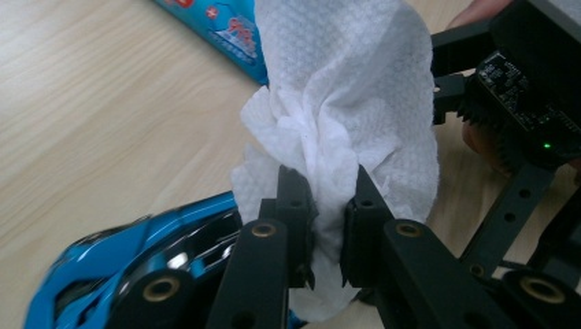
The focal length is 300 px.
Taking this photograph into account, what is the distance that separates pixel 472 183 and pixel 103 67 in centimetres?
24.5

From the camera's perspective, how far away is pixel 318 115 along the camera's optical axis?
0.11m

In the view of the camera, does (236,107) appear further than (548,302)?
Yes

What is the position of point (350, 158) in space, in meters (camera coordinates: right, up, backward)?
(0.018, 0.002, -0.092)

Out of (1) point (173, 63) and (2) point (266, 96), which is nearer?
(2) point (266, 96)

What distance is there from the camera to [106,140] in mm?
158

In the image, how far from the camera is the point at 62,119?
159 mm

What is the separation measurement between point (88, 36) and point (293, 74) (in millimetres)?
163

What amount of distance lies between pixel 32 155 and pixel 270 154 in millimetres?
132

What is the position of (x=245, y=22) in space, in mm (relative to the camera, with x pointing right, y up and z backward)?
(-26, 84, -175)

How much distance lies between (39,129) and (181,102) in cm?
7.3

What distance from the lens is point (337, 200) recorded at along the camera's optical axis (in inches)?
3.30

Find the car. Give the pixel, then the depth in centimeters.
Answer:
(125, 267), 11.0 centimeters

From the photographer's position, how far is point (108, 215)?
140mm

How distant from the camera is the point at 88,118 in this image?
162 mm

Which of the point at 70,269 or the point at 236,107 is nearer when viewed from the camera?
the point at 70,269

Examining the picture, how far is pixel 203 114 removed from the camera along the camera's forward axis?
179 mm

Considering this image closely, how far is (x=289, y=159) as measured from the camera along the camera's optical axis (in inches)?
3.68

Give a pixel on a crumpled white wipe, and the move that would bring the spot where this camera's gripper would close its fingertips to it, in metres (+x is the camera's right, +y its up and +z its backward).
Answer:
[343, 124], offset (0.009, 0.022, 0.009)
